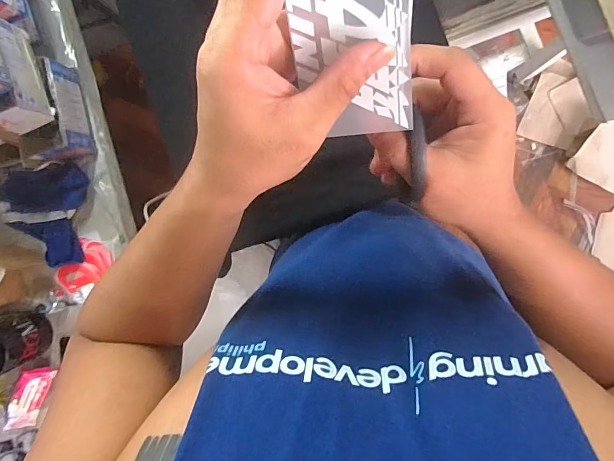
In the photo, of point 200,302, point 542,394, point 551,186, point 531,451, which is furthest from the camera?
point 551,186

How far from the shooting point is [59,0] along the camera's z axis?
0.70 m

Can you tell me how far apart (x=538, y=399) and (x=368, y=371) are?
89 mm

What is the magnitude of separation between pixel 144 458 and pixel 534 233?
0.27 metres

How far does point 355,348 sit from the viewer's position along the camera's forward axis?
0.26 meters

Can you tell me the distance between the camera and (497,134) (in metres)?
0.22

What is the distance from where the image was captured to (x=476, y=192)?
0.23 metres

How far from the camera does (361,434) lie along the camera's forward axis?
8.15 inches

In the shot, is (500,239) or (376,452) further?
(500,239)

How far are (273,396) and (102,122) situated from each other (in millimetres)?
687

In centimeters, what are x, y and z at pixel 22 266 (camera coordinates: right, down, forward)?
(-51.0, 6.1, 71.5)

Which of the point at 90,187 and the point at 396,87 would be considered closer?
the point at 396,87

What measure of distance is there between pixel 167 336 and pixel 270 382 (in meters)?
0.13

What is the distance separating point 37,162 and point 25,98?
0.438 ft

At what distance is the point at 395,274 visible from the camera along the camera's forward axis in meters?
0.35

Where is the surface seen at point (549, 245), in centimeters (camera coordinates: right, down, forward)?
(16.4, 0.9, 26.9)

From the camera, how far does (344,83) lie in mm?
183

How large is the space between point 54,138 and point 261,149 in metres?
0.61

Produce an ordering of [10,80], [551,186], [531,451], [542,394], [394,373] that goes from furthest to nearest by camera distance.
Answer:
[551,186], [10,80], [394,373], [542,394], [531,451]

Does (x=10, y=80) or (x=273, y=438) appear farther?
(x=10, y=80)

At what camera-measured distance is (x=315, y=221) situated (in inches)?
21.67

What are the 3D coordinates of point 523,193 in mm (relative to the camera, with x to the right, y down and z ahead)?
(754, -134, 1362)

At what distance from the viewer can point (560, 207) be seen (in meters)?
1.33
